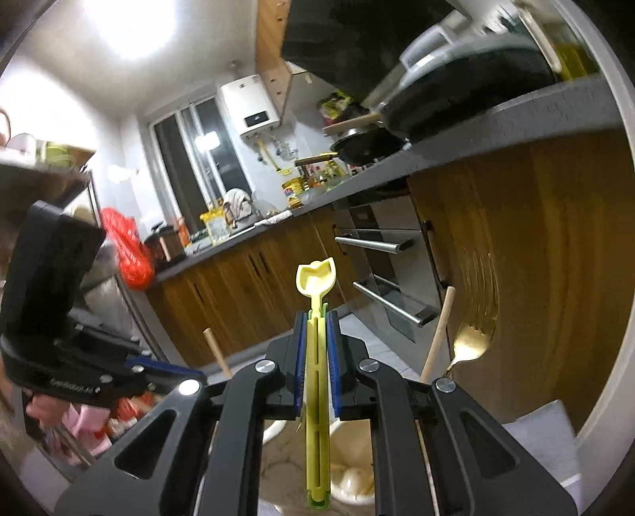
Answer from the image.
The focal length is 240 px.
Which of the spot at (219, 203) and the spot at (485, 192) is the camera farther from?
spot at (219, 203)
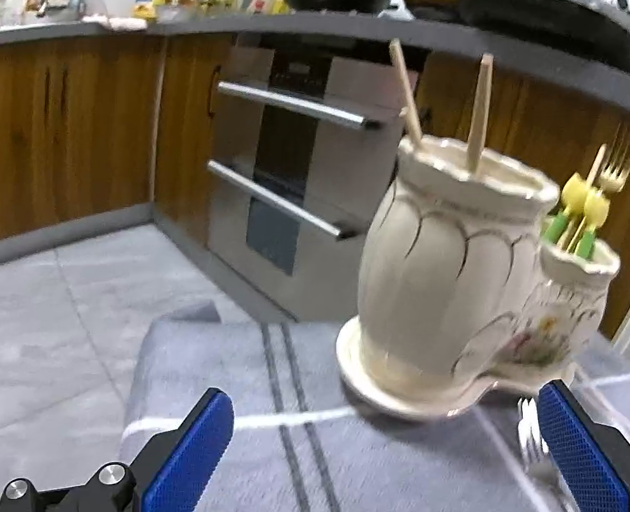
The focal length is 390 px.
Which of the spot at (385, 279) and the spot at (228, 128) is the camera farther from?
spot at (228, 128)
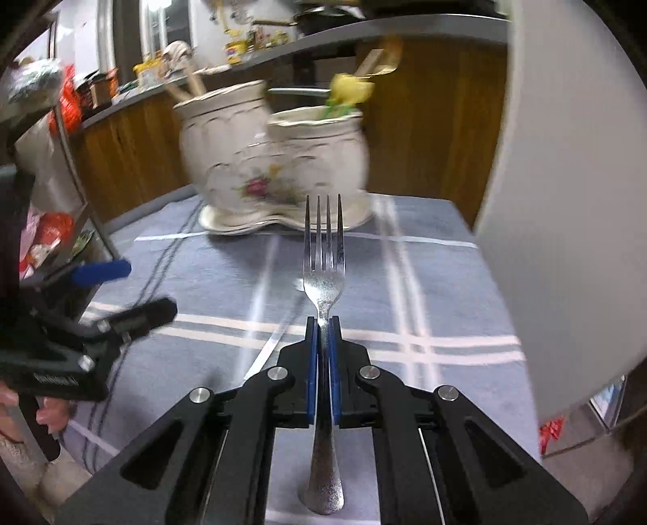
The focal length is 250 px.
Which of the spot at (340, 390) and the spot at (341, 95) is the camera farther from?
spot at (341, 95)
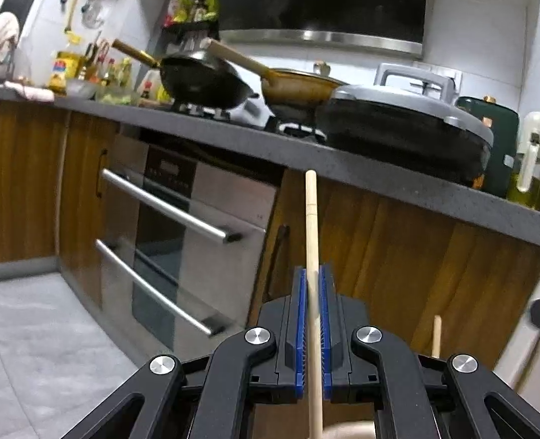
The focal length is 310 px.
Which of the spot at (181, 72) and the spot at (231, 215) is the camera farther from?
spot at (181, 72)
